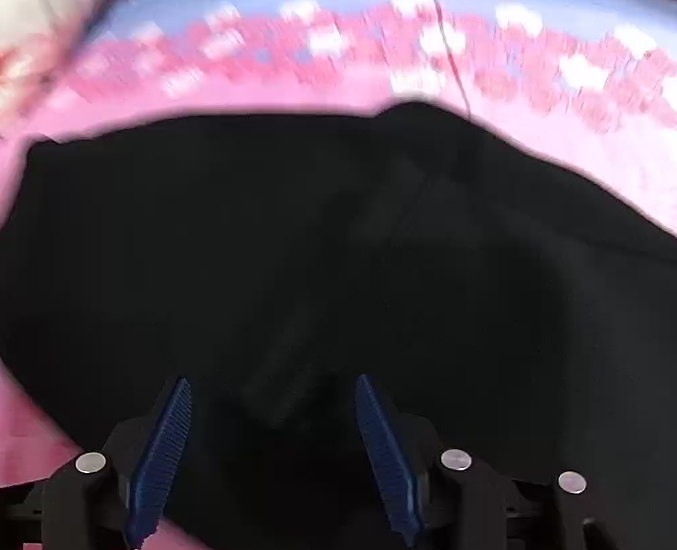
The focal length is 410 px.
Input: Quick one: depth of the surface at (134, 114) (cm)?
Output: Roughly 31.0 centimetres.
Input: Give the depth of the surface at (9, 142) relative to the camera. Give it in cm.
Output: I'd say 36.5 centimetres.
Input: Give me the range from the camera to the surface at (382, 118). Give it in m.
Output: Its depth is about 0.218 metres.
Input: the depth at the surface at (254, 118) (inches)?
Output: 9.5 inches.
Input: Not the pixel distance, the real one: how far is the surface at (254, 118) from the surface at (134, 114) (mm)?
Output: Estimated: 150 millimetres.
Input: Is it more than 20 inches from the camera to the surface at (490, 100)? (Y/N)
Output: N.
